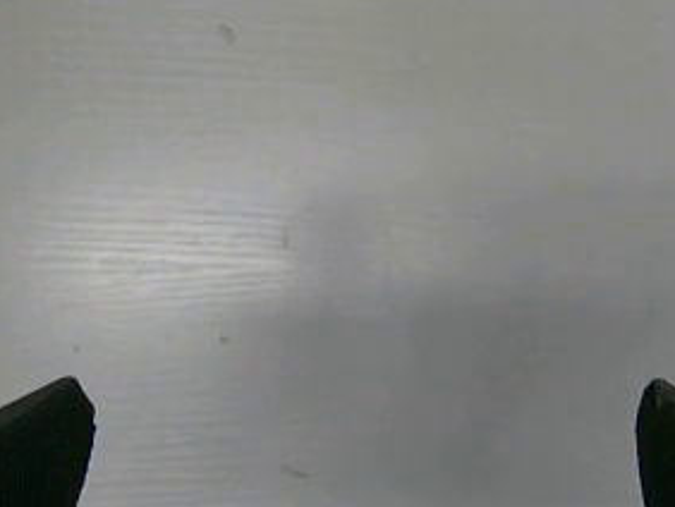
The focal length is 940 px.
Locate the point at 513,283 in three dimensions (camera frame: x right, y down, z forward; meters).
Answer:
(0.068, 0.012, 0.360)

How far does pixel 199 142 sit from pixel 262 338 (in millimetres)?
78

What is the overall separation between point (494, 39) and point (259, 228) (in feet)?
0.378

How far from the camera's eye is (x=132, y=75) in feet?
1.179

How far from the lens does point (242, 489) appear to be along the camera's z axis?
35.9 centimetres

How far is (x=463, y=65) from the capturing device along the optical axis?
0.361 m

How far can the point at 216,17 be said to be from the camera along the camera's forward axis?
14.18 inches

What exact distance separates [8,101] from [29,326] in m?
0.084

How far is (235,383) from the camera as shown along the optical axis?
1.178 ft

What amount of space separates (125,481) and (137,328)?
58 mm

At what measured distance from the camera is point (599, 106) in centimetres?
36.1

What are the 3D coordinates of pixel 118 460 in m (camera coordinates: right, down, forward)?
(-0.082, 0.078, 0.359)

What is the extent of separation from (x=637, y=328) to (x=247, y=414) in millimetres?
155

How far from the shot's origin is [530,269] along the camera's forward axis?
36.0 centimetres

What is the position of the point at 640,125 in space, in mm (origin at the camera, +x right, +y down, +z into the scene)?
(118, -50, 361)

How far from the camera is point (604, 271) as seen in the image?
1.182 feet

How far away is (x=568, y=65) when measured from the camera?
1.184ft

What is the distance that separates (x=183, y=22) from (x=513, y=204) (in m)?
0.142
